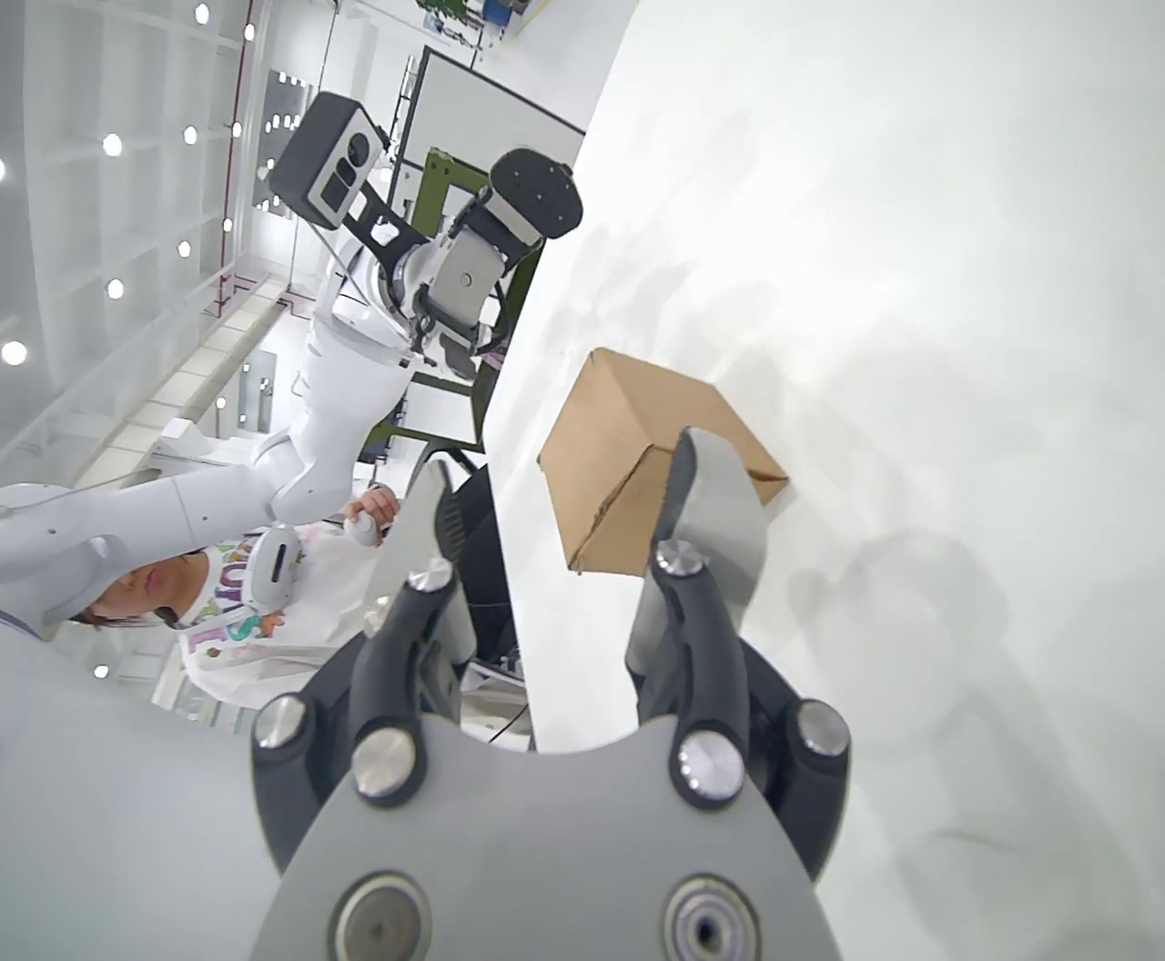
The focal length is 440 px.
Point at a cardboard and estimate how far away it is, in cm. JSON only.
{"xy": [604, 459], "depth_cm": 19.8}
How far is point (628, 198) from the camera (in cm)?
39.2
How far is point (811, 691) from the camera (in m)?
0.17
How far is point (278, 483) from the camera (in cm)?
50.8
